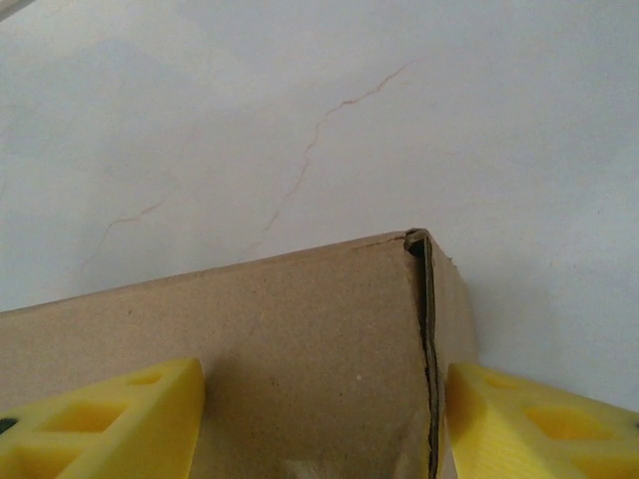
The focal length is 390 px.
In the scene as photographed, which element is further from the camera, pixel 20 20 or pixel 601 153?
pixel 20 20

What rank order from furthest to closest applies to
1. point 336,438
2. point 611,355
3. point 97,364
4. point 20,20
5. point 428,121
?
point 20,20, point 428,121, point 611,355, point 97,364, point 336,438

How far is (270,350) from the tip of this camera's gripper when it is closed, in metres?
0.015

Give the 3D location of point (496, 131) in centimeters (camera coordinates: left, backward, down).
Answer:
(-10.5, -22.8, -6.4)

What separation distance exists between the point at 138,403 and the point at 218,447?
34mm

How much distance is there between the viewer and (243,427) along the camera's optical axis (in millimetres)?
93

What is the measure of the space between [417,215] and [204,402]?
0.600 ft

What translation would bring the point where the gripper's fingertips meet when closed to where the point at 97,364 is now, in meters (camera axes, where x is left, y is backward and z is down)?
(0.069, -0.025, 0.005)

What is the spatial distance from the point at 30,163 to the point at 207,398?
485 mm

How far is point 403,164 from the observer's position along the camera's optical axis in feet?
0.827

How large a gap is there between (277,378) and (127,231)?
324mm

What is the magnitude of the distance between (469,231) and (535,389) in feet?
0.543

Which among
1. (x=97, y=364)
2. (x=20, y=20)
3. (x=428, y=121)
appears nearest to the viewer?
(x=97, y=364)

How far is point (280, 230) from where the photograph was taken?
11.41 inches

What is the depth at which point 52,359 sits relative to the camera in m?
0.128

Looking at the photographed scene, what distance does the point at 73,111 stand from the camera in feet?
1.386

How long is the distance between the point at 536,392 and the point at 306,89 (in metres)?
0.263

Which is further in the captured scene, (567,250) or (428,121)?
(428,121)

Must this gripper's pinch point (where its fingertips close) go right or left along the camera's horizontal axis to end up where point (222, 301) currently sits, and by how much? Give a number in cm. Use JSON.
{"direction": "left", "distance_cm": 2.6}

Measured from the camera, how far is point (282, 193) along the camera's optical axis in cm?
29.2

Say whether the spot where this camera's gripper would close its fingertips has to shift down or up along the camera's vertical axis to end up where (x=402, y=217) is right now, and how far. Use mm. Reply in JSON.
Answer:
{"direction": "up", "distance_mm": 48}

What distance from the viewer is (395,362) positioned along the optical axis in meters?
0.083

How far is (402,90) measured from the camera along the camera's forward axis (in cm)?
25.7

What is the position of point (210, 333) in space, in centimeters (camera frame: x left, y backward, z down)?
(2.8, -10.3, 2.5)

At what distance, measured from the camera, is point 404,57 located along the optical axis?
0.258 m

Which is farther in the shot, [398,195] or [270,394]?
[398,195]

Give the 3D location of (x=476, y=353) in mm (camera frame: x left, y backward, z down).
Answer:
(-86, -212, 62)
